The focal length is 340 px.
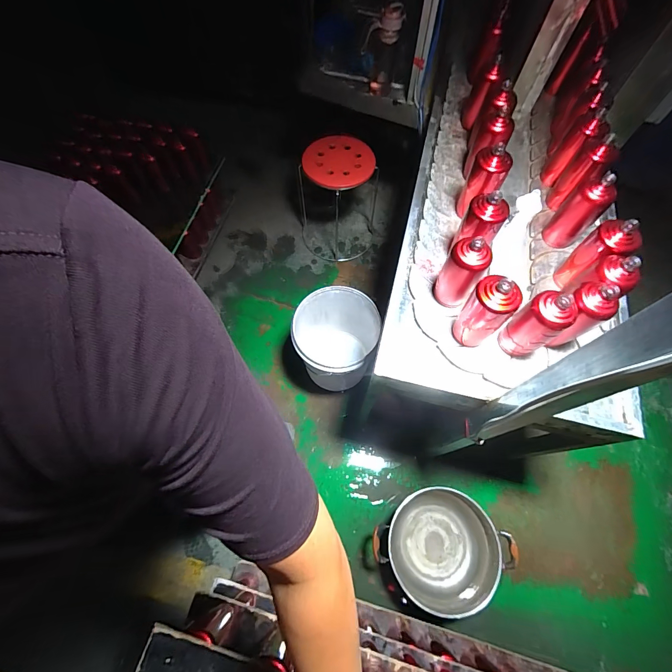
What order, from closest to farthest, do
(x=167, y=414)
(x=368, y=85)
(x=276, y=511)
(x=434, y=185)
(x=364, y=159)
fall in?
(x=167, y=414), (x=276, y=511), (x=434, y=185), (x=368, y=85), (x=364, y=159)

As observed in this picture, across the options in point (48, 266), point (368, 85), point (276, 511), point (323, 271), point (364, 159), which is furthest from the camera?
point (323, 271)

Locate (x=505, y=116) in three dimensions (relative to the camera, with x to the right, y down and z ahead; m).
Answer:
(0.424, -0.550, 0.849)

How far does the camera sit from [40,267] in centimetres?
11.6

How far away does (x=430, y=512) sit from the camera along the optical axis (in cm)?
115.5

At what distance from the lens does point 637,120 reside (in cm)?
115.1

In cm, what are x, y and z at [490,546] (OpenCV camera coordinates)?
(47.0, 64.0, 103.1)

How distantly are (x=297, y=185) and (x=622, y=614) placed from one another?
87.89 inches

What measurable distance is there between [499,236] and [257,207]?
150.8cm

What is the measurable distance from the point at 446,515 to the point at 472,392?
649 mm

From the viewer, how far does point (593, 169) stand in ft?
2.69

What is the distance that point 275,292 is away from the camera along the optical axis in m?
1.70

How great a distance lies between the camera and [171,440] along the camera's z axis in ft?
0.53

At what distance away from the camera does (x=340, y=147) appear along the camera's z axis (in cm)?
149.2

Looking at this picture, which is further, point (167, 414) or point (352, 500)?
point (352, 500)

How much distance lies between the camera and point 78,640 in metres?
0.82

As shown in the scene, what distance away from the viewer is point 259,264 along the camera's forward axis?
1.76 m

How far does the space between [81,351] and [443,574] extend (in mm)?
1294

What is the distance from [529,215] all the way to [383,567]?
3.873 ft

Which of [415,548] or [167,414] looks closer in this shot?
[167,414]

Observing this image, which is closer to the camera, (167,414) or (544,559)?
(167,414)

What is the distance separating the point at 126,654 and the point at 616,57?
7.041 feet

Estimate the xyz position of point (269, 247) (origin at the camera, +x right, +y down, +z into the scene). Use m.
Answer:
(-0.354, -0.468, 1.800)
